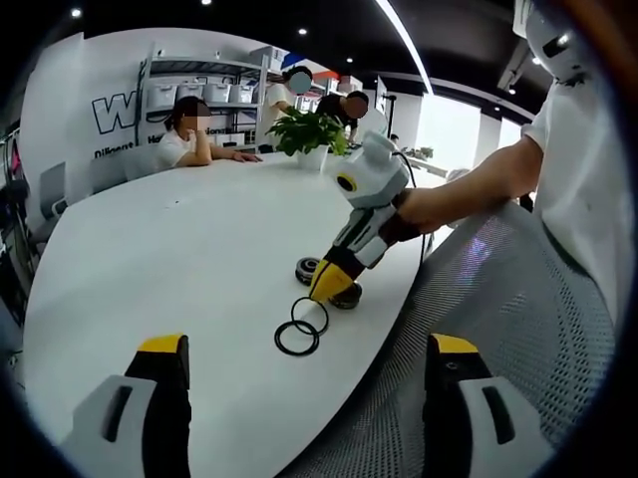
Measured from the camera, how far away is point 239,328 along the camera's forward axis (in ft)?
0.677

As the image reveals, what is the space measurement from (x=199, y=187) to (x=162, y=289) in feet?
1.624

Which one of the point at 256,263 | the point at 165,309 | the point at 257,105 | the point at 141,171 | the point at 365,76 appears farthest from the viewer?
the point at 365,76

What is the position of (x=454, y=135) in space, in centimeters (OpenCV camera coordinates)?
(354.9, -272.8, 401.7)

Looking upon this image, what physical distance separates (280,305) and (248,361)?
8.5cm

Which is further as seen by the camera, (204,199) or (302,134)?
(302,134)

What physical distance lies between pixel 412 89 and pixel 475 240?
6098 millimetres

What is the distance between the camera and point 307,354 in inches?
7.50

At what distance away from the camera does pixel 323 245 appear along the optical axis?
37.5 cm

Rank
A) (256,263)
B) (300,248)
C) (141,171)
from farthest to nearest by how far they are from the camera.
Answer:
1. (141,171)
2. (300,248)
3. (256,263)

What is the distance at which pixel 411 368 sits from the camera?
172 millimetres

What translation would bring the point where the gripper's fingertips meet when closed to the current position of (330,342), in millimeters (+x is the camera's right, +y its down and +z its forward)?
(13, 47, 90)

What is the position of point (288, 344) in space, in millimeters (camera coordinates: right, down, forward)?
(-27, 105, 199)

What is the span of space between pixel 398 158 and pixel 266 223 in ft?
0.969

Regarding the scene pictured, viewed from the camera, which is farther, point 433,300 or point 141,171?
point 141,171

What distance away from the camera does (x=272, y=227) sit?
41.8cm

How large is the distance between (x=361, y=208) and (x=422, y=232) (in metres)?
0.091

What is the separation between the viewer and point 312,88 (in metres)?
3.053

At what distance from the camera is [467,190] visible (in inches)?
8.89

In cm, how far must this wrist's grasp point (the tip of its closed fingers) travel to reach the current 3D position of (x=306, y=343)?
9.9

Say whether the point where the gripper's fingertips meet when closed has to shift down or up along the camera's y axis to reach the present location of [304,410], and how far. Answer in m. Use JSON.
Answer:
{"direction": "down", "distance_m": 0.085}

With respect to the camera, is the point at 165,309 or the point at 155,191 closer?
the point at 165,309

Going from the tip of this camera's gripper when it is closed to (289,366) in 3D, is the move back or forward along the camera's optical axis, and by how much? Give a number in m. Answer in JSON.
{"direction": "forward", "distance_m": 0.060}

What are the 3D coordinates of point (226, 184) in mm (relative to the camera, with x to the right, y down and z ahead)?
(-300, -197, 656)

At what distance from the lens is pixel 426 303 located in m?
0.257

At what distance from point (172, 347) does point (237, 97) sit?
8.636 ft

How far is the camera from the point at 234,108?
210.9 cm
